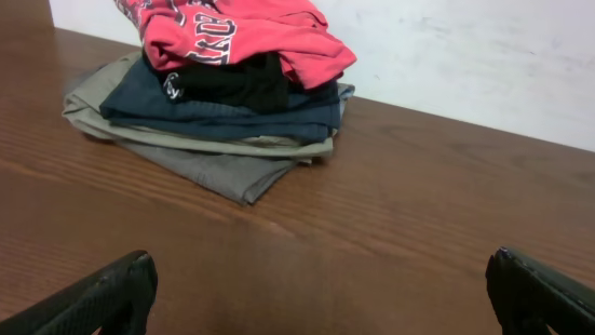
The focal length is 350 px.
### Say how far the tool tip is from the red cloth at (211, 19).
Roughly 13.1 inches

